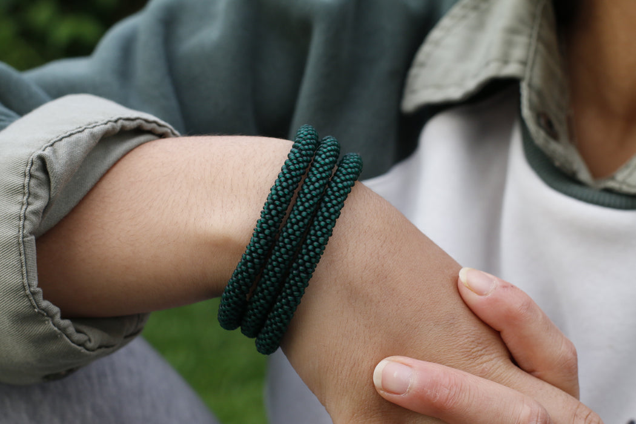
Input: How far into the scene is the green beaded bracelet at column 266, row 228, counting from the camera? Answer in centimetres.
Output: Roughly 21.8 cm.
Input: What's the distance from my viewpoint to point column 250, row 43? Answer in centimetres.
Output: Roughly 31.6 cm.
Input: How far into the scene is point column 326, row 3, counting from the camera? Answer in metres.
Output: Roughly 0.299 m.
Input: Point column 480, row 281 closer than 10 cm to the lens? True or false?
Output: False.
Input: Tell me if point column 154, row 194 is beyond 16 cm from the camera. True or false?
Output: True.
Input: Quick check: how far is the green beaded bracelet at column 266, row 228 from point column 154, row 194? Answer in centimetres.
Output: Roughly 4.2 cm.
